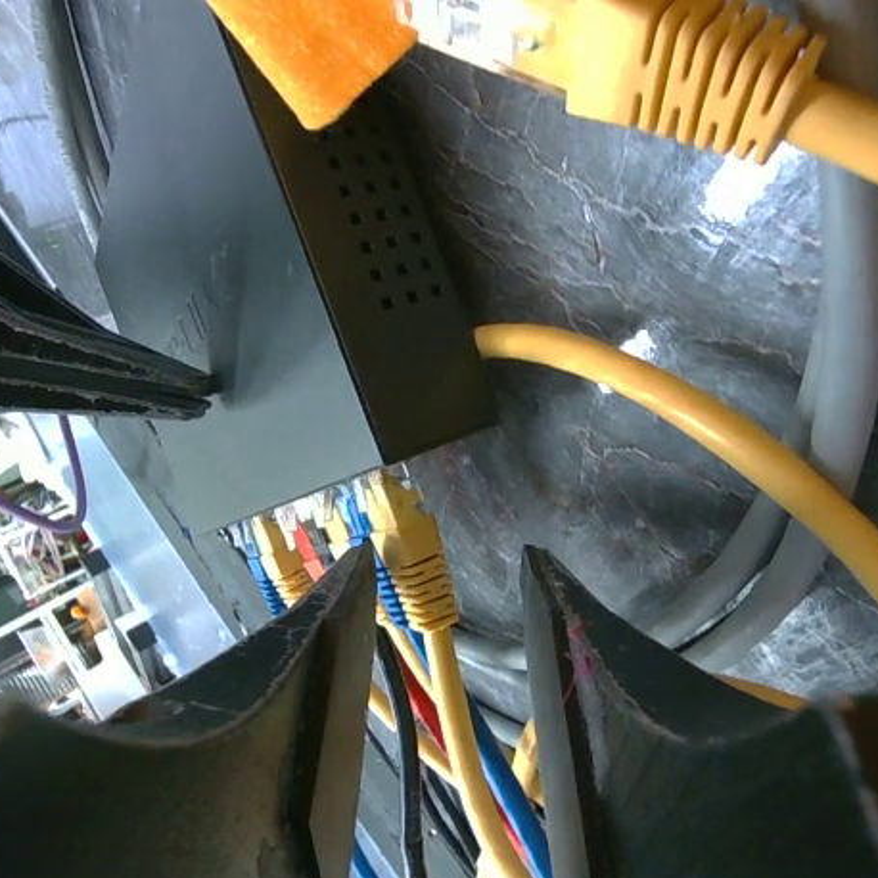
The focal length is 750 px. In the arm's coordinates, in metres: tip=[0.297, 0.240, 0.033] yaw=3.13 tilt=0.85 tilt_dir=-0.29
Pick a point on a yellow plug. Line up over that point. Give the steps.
Yellow plug: pixel (418, 560)
Spot straight below the gripper: (448, 566)
Gap right in the image ≈ -0.004 m
Gap up in the image ≈ 0.001 m
Image right, in the arm's axes = (cos(yaw), sin(yaw)) = (cos(3.13), sin(3.13)) = (-1.000, 0.012)
Image up, in the arm's axes = (-sin(yaw), cos(yaw)) = (-0.012, -1.000)
Move = gap right · image right + gap up · image up = -0.004 · (-1.000, 0.012) + 0.001 · (-0.012, -1.000) = (0.004, -0.001) m
Goal = tip + move = (0.297, 0.240) + (0.004, -0.001) = (0.301, 0.239) m
Length of the move = √(0.004² + (-0.001)²) = 0.004 m
Lined up to begin with (within 0.02 m)? 0.004 < 0.02, so yes
